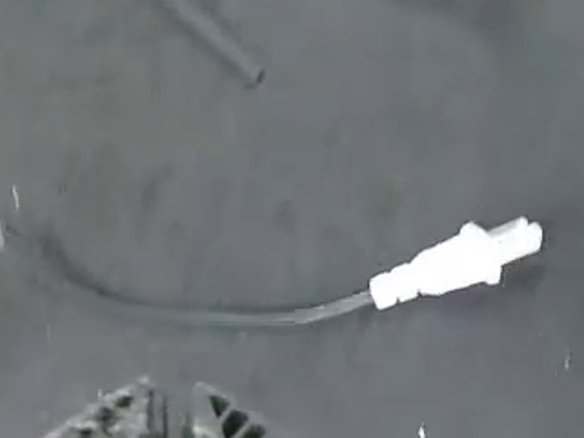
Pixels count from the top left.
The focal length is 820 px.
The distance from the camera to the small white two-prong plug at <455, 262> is 10.7 inches.
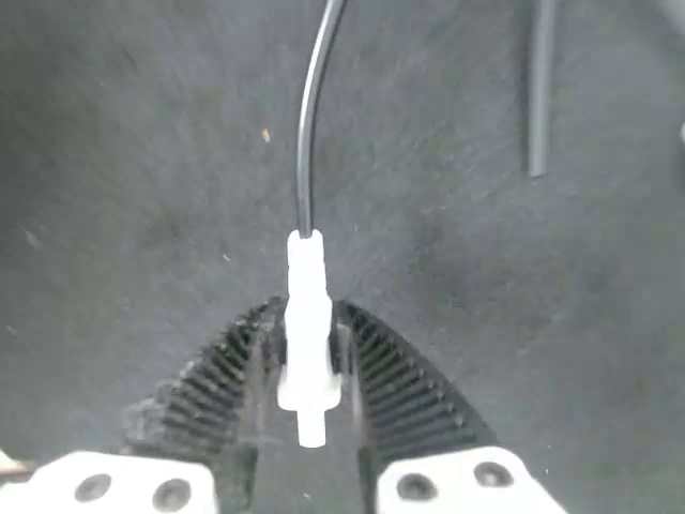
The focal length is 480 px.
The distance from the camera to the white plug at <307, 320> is 4.9 inches.
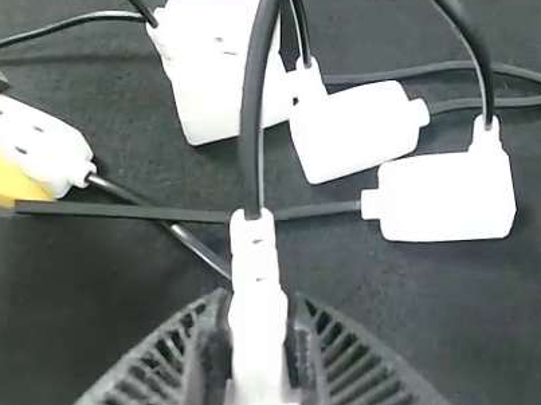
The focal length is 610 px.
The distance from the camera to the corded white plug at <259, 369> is 4.7 inches.
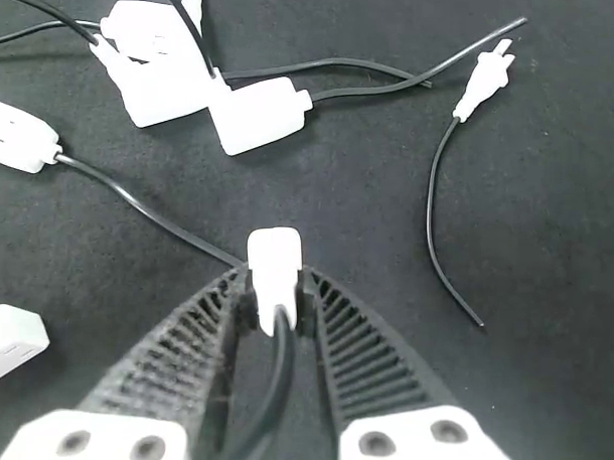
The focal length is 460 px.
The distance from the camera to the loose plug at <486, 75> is 10.2 inches.
